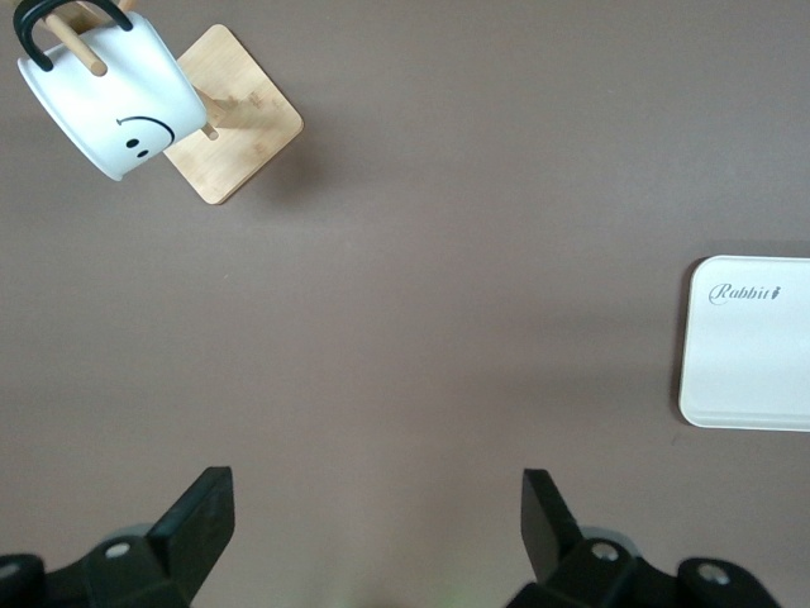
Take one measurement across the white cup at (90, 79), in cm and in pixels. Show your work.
True size ≈ 8.7 cm
Edge pixels: (47, 108), (157, 34)
Size in the image = √((157 − 47)² + (108 − 34)²) = 133 px
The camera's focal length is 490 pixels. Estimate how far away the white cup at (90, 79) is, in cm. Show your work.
Distance from the camera = focal length × true size / size in the image = 490 × 8.7 / 133 = 32.1 cm
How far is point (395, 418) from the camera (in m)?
0.650
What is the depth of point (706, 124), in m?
0.594
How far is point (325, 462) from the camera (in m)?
0.661
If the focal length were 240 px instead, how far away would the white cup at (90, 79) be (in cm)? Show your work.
Distance from the camera = focal length × true size / size in the image = 240 × 8.7 / 133 = 15.7 cm
